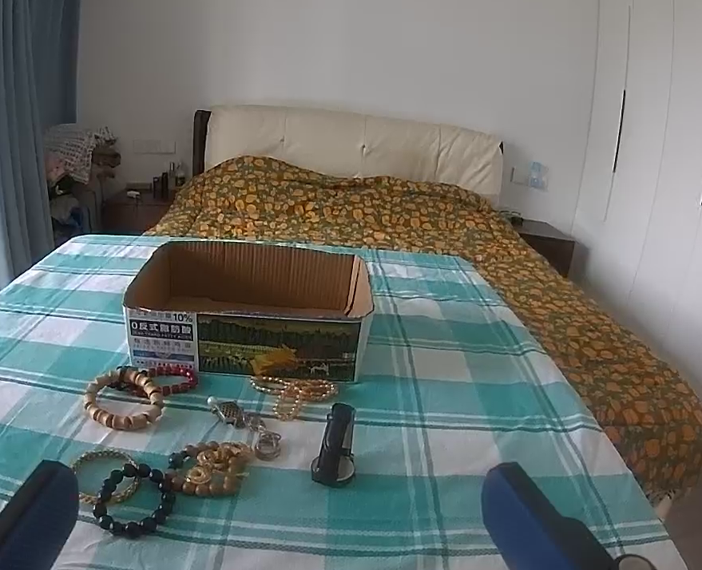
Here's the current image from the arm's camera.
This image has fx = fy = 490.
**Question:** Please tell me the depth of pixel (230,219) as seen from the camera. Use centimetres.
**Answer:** 218.6 centimetres.

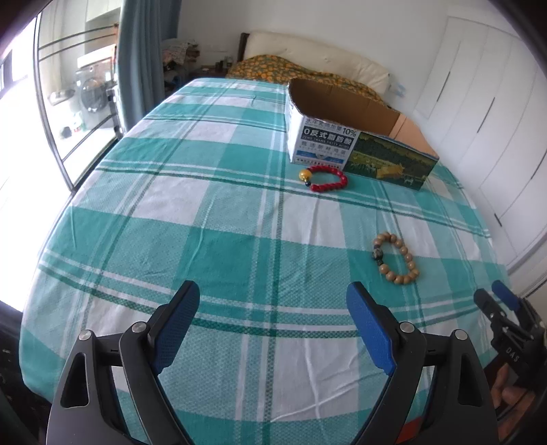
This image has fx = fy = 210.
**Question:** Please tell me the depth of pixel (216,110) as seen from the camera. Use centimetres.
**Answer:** 40.1 centimetres.

